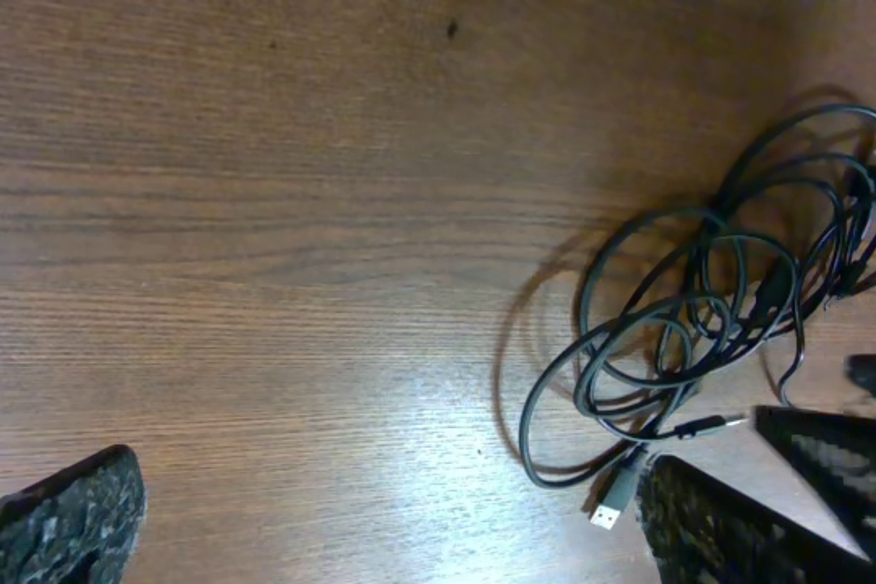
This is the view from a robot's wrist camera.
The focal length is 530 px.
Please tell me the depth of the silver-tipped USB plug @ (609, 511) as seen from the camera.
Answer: around 291 mm
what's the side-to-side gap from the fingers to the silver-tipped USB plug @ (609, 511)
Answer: right: 115 mm
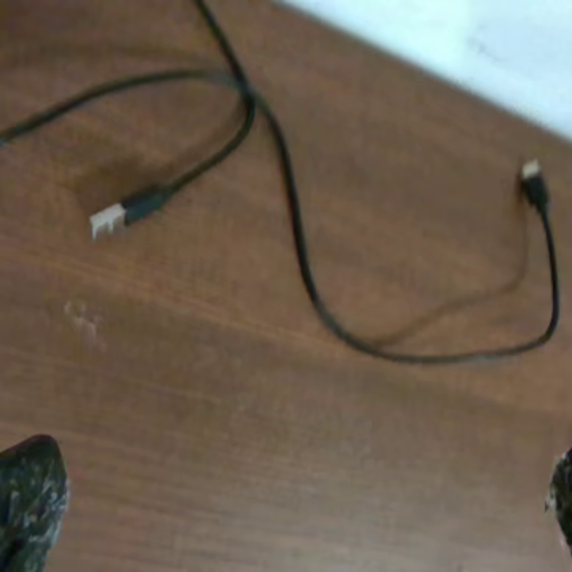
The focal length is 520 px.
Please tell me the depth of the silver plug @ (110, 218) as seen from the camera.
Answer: around 201 mm
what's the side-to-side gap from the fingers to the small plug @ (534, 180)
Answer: right: 114 mm
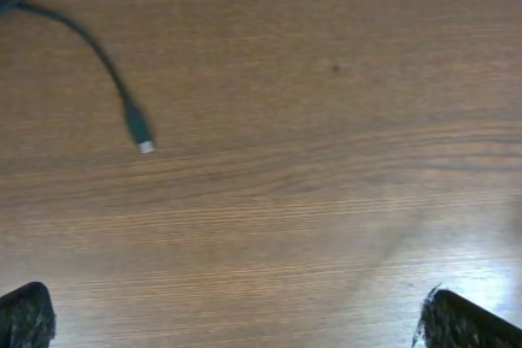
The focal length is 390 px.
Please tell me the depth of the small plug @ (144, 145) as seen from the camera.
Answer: around 287 mm
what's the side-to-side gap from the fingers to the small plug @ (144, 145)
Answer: left: 76 mm
